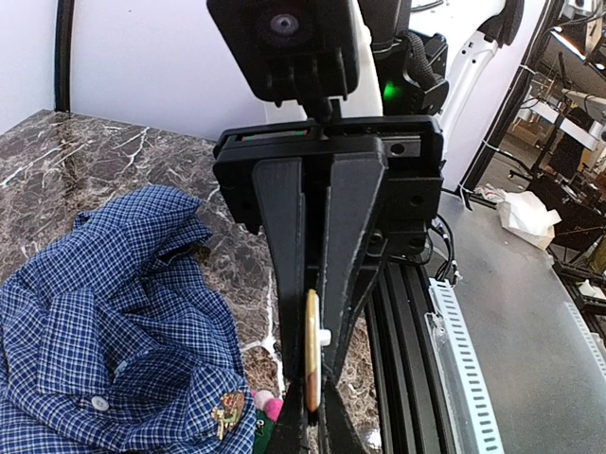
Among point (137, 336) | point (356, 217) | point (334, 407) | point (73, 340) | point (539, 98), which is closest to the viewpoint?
point (334, 407)

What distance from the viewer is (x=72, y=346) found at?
0.179 m

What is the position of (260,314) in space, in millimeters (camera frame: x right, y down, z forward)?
(-40, 95, 337)

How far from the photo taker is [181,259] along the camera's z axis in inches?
13.89

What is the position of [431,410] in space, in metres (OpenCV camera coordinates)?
(0.141, 0.196, 0.286)

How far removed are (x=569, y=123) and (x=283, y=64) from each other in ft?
2.497

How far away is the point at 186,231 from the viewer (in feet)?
1.138

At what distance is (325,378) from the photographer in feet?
0.278

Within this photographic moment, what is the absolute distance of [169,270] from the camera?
33.6cm

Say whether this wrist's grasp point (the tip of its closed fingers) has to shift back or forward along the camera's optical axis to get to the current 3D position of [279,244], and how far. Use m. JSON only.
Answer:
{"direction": "forward", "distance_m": 0.019}

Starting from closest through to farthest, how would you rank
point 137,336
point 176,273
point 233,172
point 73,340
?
point 233,172 < point 73,340 < point 137,336 < point 176,273

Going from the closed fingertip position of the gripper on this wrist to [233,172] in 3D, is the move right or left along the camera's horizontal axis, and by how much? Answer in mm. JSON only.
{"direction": "left", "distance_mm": 30}

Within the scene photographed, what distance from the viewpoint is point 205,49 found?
1.845 feet

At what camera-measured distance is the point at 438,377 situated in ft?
1.058

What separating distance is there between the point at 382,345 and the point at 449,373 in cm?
9.1

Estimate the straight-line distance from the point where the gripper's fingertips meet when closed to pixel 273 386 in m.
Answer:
0.209

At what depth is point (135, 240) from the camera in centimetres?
27.8

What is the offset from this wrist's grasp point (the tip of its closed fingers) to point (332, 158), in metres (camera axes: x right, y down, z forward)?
(0.011, -0.079, 0.029)

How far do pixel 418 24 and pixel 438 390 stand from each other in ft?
1.220

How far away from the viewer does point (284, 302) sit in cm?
10.4

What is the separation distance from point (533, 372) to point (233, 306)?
430 mm

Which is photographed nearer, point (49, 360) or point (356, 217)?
point (356, 217)

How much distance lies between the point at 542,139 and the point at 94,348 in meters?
5.773

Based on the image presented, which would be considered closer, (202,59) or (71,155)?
(71,155)

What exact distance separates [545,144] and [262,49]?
5.116m

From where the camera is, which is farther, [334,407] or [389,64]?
[389,64]

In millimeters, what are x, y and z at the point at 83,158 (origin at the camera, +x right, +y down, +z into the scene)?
(-360, -113, 457)
